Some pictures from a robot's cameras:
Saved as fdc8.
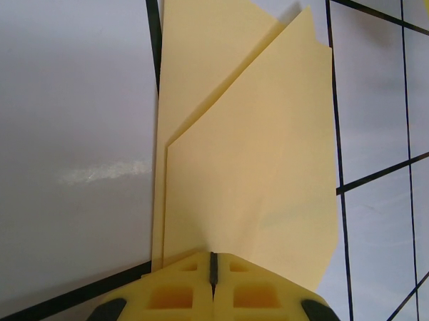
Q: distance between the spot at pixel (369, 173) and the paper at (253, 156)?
3.9 in.
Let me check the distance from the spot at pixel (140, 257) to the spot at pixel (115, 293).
0.6 in.
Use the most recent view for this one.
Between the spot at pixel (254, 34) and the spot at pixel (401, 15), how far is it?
6.2 in.
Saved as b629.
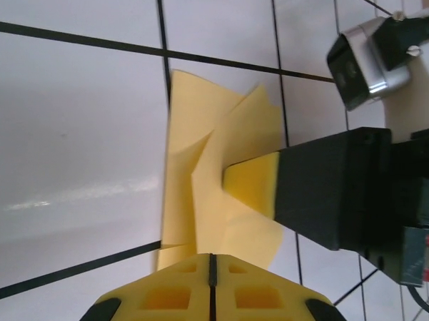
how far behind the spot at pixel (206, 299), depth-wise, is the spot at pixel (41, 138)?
1.9 in.
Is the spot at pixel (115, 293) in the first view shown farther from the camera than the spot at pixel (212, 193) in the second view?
Nope.
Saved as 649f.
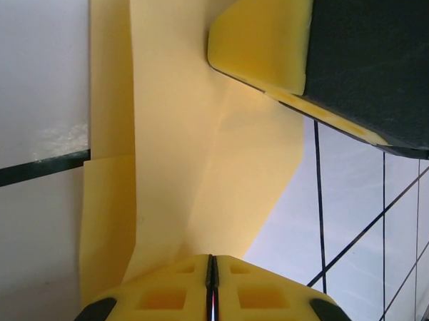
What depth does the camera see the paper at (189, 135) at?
3.8 in.
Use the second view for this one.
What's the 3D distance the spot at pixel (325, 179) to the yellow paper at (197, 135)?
2.8 in.
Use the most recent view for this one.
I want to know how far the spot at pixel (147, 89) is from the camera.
3.3 in.
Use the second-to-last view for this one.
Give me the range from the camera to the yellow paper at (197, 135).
6.4 in.
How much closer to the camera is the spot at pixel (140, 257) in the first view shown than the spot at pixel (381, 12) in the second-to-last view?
10.7 in.
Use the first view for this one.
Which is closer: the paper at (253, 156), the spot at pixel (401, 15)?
The paper at (253, 156).
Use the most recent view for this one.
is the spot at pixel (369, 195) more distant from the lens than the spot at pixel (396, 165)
Nope.
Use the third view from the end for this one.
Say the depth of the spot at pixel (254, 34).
4.4 in.
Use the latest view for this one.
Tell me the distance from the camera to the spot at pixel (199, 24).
3.8 in.
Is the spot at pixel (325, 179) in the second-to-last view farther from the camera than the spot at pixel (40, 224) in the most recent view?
Yep.
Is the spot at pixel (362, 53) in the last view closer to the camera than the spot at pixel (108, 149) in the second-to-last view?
Yep.
